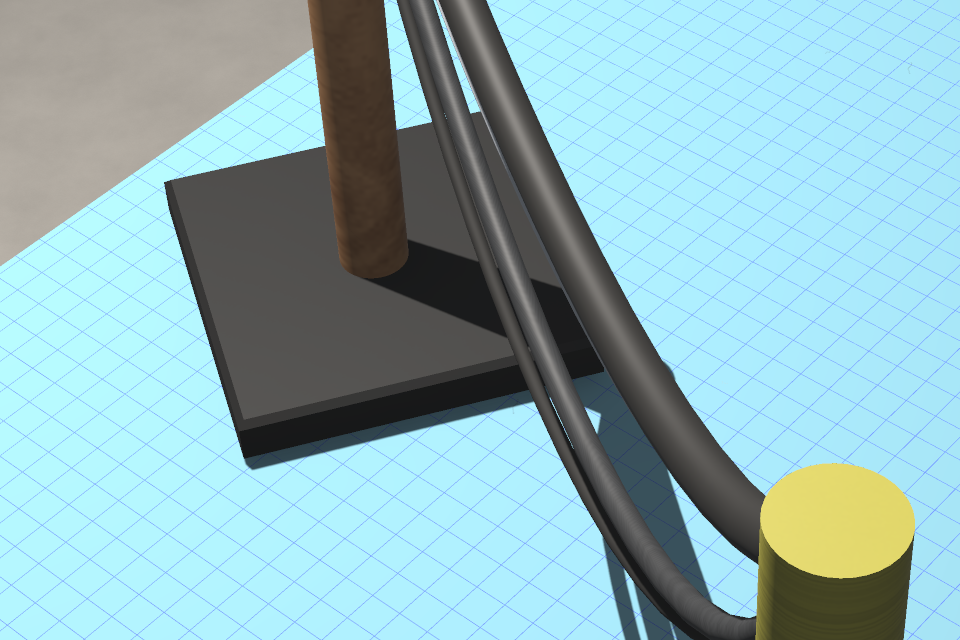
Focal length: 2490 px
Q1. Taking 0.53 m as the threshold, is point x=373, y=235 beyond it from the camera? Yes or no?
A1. yes

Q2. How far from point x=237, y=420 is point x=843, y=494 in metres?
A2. 0.369 m

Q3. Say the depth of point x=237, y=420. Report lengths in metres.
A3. 0.685 m

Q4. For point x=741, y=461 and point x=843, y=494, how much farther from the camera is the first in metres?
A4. 0.347 m

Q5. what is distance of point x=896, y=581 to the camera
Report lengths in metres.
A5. 0.330 m

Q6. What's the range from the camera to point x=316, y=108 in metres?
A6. 0.804 m

